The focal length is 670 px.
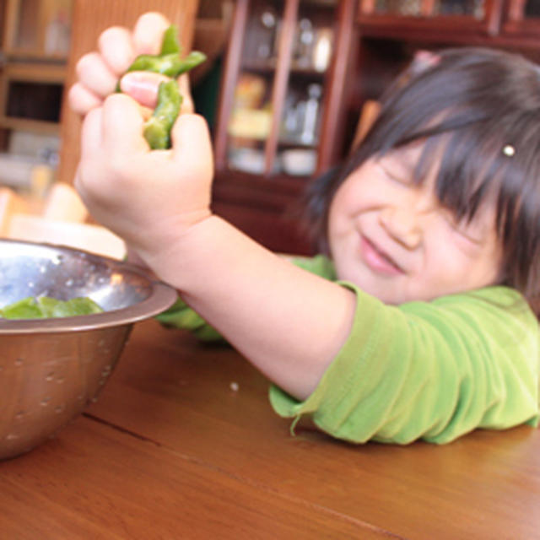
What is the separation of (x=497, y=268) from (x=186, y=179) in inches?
17.3

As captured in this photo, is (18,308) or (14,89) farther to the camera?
(14,89)

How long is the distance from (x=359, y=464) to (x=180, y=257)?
181mm

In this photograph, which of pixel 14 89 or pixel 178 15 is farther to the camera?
pixel 14 89

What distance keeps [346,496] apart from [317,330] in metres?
0.12

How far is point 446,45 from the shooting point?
2.55 meters

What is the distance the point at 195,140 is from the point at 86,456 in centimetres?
20

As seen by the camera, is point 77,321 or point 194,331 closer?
point 77,321

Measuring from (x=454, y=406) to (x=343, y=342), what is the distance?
0.12m

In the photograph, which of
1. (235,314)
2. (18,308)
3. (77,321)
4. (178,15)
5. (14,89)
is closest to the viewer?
(77,321)

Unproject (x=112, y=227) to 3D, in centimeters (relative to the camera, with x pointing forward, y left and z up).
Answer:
(44, 10, 3)

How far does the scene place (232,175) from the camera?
2.97 m

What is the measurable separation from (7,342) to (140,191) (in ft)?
0.41

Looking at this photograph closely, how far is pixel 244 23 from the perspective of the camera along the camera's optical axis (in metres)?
2.89

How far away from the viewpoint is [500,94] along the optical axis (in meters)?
0.72

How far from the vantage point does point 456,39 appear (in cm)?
243

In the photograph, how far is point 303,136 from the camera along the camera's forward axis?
2.85 m

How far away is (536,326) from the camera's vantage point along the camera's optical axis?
68 centimetres

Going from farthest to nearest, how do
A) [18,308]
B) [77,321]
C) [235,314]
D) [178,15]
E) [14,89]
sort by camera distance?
[14,89] > [178,15] > [235,314] > [18,308] > [77,321]

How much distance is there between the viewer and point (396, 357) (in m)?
0.48

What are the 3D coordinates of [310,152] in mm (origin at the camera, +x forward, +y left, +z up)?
(2811, -168, 495)

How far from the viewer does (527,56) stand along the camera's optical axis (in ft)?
7.93

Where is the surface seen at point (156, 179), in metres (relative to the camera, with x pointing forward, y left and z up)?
(0.39, 0.07, 0.05)
